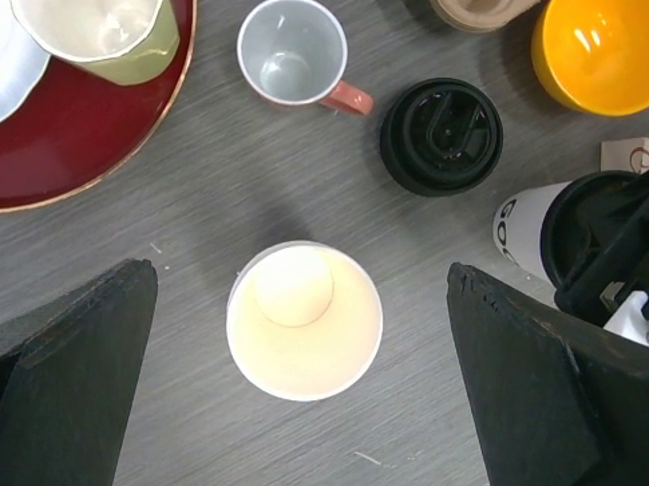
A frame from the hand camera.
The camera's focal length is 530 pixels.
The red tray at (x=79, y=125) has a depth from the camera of 39.6 cm.
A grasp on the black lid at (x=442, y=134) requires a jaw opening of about 9.0 cm.
